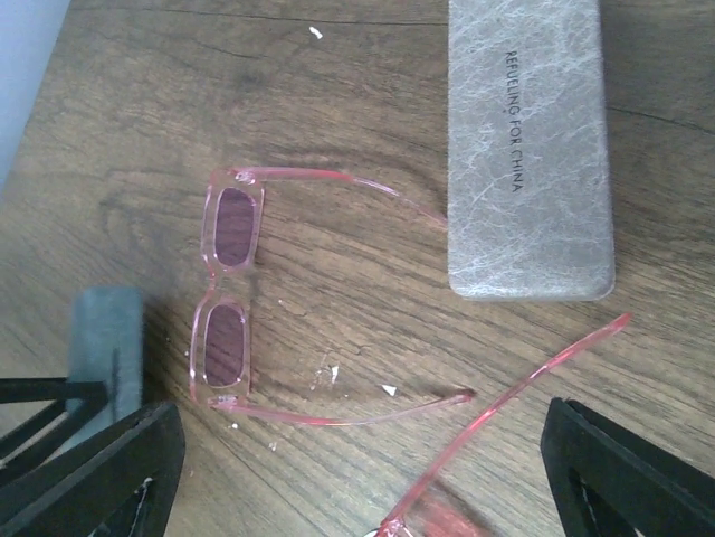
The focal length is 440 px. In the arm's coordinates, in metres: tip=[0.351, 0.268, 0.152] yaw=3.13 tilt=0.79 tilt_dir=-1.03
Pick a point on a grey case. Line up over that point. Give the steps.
Grey case: pixel (530, 189)
Where the gripper would land: (494, 391)
Error right in the picture ≈ 0.028 m
Error up in the picture ≈ 0.085 m
Picture right, in the arm's axes = (cos(yaw), sin(yaw)) = (cos(3.13), sin(3.13)) = (-1.000, 0.012)
Picture up, in the arm's axes = (-sin(yaw), cos(yaw)) = (-0.012, -1.000)
Move = error right * picture right + error up * picture up = 0.028 * (-1.000, 0.012) + 0.085 * (-0.012, -1.000) = (-0.029, -0.085) m
Goal = tip + move = (0.351, 0.268) + (-0.029, -0.085) = (0.322, 0.183) m
Distance to move = sqrt((-0.029)^2 + (-0.085)^2) = 0.090 m
Lined up before moving (within 0.02 m)? 0.090 >= 0.02, so no
